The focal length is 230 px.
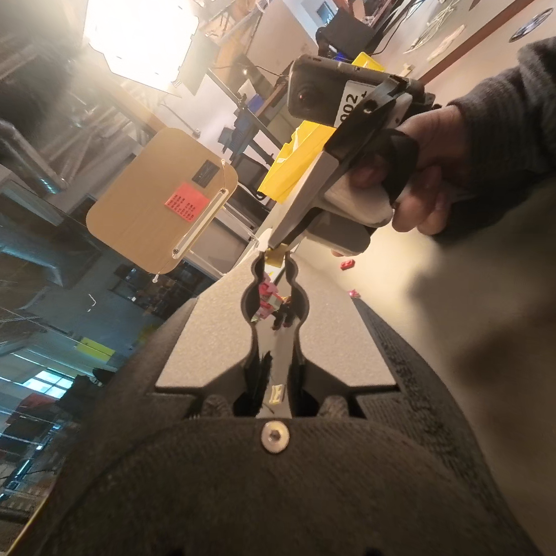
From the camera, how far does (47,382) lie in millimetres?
4439

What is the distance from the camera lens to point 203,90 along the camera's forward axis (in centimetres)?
495.1

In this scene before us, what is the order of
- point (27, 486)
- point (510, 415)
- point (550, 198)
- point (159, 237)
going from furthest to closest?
point (27, 486) → point (159, 237) → point (550, 198) → point (510, 415)

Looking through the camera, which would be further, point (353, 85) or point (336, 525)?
point (353, 85)

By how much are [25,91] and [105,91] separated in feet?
2.720

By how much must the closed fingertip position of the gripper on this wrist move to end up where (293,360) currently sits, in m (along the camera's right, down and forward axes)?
(0.015, 0.100, 0.088)

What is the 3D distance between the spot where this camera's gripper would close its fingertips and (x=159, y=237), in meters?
0.512

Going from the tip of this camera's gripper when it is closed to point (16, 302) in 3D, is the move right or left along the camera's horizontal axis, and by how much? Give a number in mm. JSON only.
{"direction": "left", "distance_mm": 4714}

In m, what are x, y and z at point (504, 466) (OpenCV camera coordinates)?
(0.092, 0.077, 0.095)

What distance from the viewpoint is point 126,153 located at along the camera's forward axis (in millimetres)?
3697

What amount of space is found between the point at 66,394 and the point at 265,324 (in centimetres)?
416.4

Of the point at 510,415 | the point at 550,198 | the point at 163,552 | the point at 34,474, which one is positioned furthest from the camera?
the point at 34,474

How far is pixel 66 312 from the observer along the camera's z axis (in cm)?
453.5

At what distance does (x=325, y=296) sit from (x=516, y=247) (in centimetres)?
13.4

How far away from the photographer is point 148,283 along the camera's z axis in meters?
4.646

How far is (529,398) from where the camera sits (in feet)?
0.331

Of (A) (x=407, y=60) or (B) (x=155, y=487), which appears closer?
(B) (x=155, y=487)

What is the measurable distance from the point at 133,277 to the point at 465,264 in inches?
214.49

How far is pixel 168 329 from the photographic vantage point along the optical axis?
0.267ft

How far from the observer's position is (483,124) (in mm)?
144

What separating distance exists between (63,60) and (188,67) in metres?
2.509

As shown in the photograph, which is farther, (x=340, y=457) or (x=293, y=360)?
(x=293, y=360)

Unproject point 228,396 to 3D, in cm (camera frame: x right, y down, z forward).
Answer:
(-1.4, 3.4, 6.7)

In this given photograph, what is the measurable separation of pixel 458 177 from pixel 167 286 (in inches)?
193.40

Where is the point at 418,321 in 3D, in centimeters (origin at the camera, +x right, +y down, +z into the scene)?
(9.7, 3.0, 16.1)

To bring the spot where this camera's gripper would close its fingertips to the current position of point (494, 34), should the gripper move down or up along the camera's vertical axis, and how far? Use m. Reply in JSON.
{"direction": "up", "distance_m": 0.328}

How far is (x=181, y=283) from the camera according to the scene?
4411 millimetres
